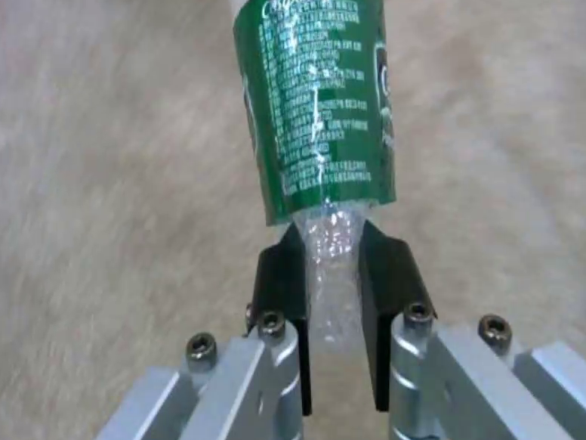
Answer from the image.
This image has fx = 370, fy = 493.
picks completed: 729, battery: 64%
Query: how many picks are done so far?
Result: 729 picks
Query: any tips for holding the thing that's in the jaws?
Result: Grip it gently, since the clear plastic looks thin and could crush.
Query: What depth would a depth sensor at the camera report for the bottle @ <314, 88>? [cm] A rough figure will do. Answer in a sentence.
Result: The depth is 11 cm.
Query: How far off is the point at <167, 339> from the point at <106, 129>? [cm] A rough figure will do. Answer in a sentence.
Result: I get 16 cm.
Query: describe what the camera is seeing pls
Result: A two-jaw gripper is holding a clear plastic item with a green label above a blurry beige-grey surface.
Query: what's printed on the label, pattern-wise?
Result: rows of small white text
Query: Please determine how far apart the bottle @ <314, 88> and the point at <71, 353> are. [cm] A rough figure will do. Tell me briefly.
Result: roughly 26 cm
